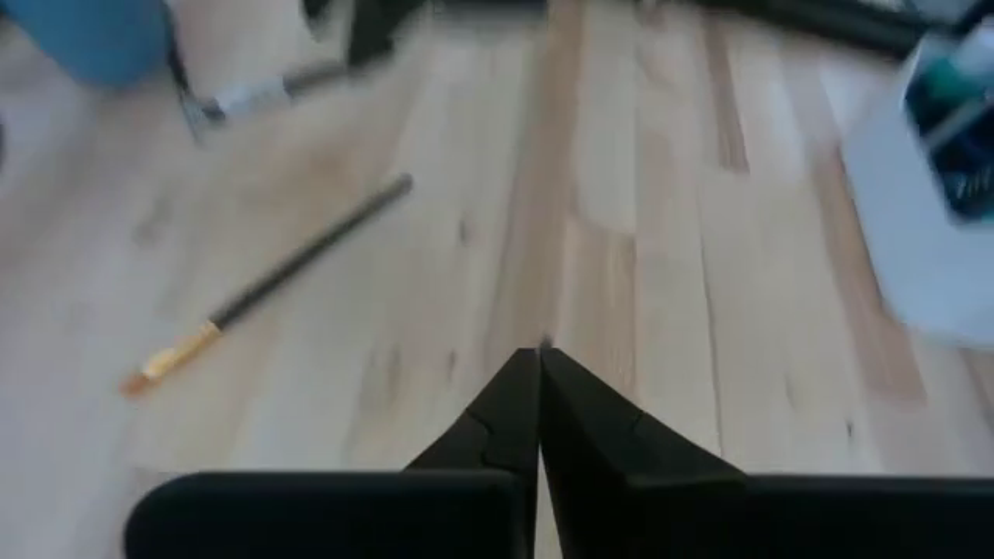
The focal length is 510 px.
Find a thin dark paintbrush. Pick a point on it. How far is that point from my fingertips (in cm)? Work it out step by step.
Where the fingertips would meet: at (546, 372), depth ≈ 11.0 cm
Thin dark paintbrush: at (171, 357), depth ≈ 22.1 cm
Forward = object depth − fingertip depth = 22.1 − 11.0 = 11.1 cm
Right of the fingertips ≈ -15.5 cm
Down from the fingertips ≈ 1.3 cm
Straight-line distance = √(forward² + right² + down²) = √(11.1² + (-15.5)² + 1.3²) = 19.1 cm
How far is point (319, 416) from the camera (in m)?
0.220
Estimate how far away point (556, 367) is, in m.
0.094
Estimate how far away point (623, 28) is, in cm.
42.6
